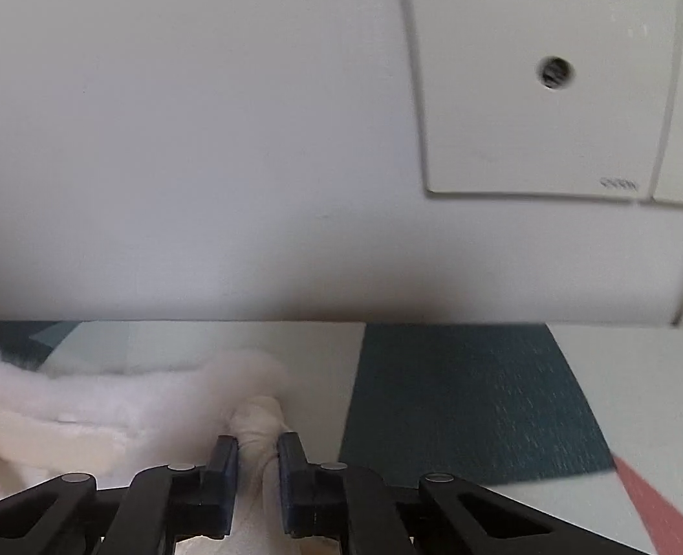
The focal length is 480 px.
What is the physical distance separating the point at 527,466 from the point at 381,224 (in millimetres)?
112

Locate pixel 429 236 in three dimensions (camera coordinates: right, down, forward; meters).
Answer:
(0.037, -0.017, 0.201)

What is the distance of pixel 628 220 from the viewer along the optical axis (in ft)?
0.627

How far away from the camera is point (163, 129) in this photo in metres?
0.166

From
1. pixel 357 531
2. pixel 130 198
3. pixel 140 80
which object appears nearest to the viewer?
pixel 357 531

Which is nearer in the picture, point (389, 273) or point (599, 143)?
point (599, 143)

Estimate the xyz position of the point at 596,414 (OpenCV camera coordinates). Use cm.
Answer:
(10.8, 5.2, 17.6)

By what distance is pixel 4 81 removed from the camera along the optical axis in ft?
0.471

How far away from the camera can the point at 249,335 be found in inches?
9.15

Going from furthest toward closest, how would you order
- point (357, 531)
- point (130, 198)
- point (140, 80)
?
point (130, 198)
point (140, 80)
point (357, 531)

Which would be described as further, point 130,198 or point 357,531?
point 130,198

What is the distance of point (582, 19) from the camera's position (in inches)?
5.35

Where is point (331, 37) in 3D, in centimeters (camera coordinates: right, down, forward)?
(-0.1, -7.9, 14.6)

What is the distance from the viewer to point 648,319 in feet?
0.675

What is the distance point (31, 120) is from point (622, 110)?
229mm

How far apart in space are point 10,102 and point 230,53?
9.2 cm

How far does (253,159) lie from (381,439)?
0.120 metres

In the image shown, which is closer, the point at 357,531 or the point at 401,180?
the point at 357,531

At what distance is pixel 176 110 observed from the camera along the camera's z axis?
16.1 cm

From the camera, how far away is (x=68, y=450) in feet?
0.490

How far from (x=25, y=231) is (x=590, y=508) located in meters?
0.270

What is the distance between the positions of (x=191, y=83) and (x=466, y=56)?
0.308 ft

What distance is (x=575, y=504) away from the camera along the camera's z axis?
15.2cm
